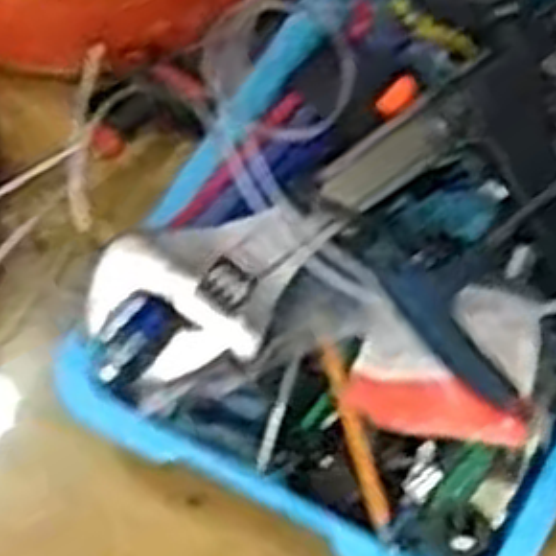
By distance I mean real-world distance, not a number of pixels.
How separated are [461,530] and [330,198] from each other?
0.15m

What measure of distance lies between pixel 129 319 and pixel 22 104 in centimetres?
19.2

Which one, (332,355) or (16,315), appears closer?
(332,355)

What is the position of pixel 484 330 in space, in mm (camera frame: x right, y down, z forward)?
(88, 22, 599)

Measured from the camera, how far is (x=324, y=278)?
2.052ft

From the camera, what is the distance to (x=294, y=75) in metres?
0.68

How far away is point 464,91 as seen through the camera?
65.8 centimetres

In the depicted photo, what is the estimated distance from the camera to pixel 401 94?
66.4 centimetres

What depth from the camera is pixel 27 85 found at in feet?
2.47

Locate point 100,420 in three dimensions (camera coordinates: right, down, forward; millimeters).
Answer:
(-75, 61, 612)

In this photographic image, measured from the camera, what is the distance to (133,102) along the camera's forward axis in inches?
28.09

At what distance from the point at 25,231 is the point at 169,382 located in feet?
0.41

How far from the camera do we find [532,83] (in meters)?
0.65

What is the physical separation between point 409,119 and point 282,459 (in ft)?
0.55

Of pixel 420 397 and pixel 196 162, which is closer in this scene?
pixel 420 397

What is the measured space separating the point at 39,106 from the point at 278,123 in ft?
0.51

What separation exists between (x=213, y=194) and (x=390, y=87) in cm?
9.7

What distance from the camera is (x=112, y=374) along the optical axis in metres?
0.61

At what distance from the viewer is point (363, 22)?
0.68 m

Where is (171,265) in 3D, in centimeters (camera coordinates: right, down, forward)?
(-4.5, -0.5, 60.8)
